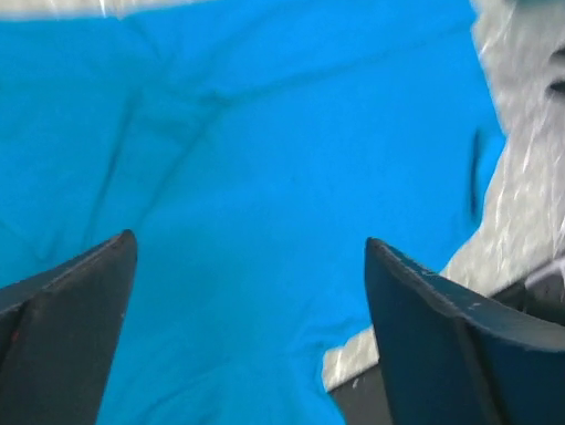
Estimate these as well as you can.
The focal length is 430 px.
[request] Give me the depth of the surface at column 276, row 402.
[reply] approximately 38.8 cm
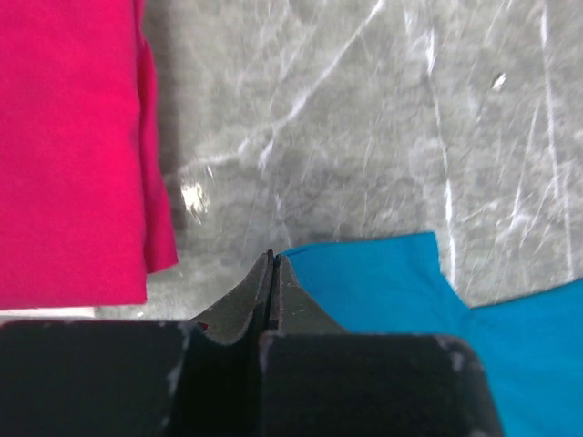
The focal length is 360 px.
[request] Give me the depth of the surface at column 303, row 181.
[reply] approximately 24.9 cm
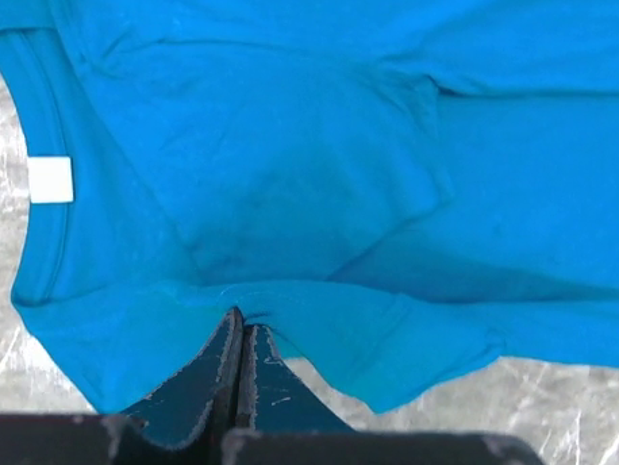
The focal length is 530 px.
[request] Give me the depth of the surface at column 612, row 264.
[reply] approximately 37.5 cm
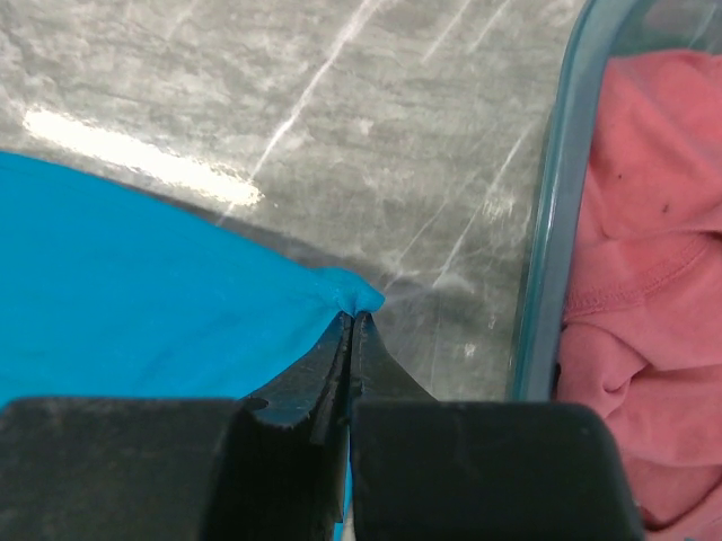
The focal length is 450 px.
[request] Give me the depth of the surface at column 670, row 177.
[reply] approximately 18.8 cm
